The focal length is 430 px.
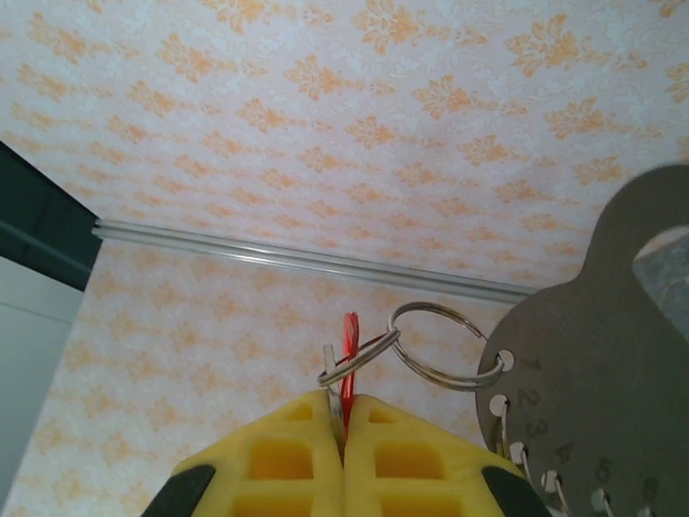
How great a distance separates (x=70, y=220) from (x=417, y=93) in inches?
114.47

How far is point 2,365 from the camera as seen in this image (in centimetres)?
210.5

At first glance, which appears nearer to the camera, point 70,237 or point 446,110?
point 446,110

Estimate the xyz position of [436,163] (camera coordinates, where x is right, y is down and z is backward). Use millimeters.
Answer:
(107, -111, -500)

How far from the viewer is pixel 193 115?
49.3 centimetres

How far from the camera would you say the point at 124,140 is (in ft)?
1.864

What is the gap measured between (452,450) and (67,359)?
3.084 feet

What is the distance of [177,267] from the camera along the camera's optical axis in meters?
0.878

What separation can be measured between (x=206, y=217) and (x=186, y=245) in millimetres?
121

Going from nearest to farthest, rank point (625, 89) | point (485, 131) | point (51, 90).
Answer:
1. point (625, 89)
2. point (485, 131)
3. point (51, 90)

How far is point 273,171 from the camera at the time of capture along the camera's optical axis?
0.583 m

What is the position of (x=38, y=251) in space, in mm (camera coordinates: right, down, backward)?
(-1729, -38, -2436)

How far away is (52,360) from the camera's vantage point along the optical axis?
244.3 centimetres

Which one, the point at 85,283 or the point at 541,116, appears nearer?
the point at 541,116

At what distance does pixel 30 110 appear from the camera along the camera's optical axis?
1.768ft

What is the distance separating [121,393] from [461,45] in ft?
2.633

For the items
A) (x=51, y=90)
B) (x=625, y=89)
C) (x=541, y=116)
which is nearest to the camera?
(x=625, y=89)

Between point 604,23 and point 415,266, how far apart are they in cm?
57.8

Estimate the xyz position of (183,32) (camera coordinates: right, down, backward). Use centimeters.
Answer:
(-14.1, -19.8, -37.4)

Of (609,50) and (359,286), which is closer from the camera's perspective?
(609,50)

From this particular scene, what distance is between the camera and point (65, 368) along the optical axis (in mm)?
814

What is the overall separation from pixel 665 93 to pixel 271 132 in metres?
0.377

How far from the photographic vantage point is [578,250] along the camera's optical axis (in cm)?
65.3
